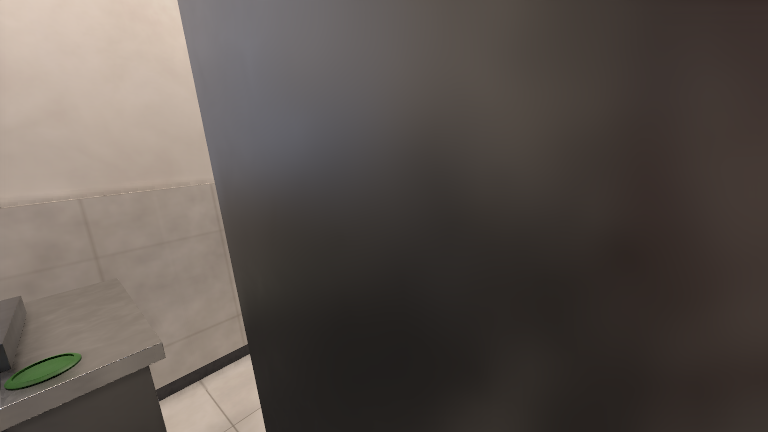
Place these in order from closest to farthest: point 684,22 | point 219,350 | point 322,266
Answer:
point 684,22
point 322,266
point 219,350

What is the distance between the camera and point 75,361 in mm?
628

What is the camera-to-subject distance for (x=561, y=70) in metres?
0.150

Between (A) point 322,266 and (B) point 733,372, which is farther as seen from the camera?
(A) point 322,266

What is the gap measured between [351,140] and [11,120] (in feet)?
6.544

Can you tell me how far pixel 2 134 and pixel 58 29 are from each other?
21.75 inches

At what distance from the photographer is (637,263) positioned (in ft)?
0.477

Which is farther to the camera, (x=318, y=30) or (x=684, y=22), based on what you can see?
(x=318, y=30)

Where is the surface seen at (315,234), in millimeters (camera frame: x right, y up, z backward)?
(-74, -20, -331)

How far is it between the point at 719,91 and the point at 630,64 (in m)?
0.032

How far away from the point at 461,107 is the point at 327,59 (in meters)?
0.139

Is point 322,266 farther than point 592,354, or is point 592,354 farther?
point 322,266

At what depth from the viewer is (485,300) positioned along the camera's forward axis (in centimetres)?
20.5

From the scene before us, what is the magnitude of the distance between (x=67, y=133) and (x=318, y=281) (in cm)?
191.3

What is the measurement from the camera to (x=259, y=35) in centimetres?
32.7

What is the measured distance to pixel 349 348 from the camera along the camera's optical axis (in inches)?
13.05

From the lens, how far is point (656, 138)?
0.433ft

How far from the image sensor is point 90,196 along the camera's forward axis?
155.4 cm

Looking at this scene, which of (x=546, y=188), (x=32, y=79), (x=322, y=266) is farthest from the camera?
(x=32, y=79)

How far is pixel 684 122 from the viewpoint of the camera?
125mm

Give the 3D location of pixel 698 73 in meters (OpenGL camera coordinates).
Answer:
(0.123, 0.056, -0.120)

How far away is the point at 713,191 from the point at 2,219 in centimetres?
214.7

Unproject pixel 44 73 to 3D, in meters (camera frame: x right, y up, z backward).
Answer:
(-1.580, 0.663, -1.423)
